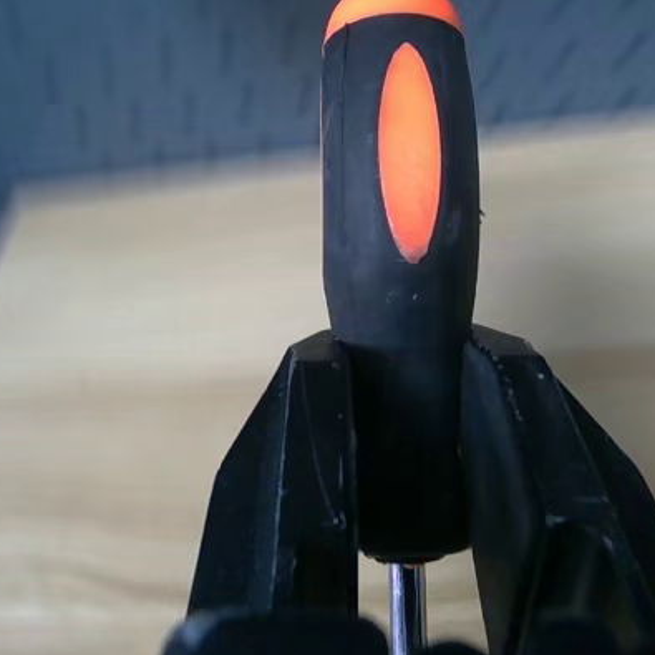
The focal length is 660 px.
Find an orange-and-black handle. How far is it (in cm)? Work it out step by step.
Location: (400, 164)
Edge pixels: (324, 271), (476, 269)
Size in pixels = √((476 − 324)² + (271 − 269)²) = 152 px
True size ≈ 2.1 cm
Depth = focal length × true size / size in pixels = 660 × 2.1 / 152 = 9.1 cm
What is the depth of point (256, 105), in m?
0.27
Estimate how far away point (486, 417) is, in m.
0.08
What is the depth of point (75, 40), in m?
0.25
